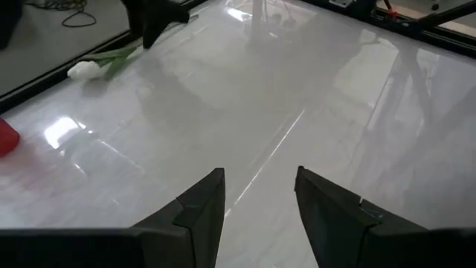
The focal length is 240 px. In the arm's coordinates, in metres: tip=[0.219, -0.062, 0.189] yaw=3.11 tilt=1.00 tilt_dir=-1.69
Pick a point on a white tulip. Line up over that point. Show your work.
White tulip: at (86, 71)
Going straight down, the gripper lands at: (228, 260)
Offset right in the image ≈ -0.260 m
Offset up in the image ≈ 0.297 m
Image right, in the arm's axes = (cos(yaw), sin(yaw)) = (cos(3.11), sin(3.11)) = (-1.000, 0.032)
Image up, in the arm's axes = (-sin(yaw), cos(yaw)) = (-0.032, -1.000)
Move = offset right × image right + offset up × image up = -0.260 × (-1.000, 0.032) + 0.297 × (-0.032, -1.000) = (0.250, -0.305) m
Target = tip + move = (0.219, -0.062) + (0.250, -0.305) = (0.469, -0.367) m
Length of the move = √(0.250² + (-0.305)²) = 0.394 m
Lined up before moving (within 0.02 m)? 0.394 ≥ 0.02, so no
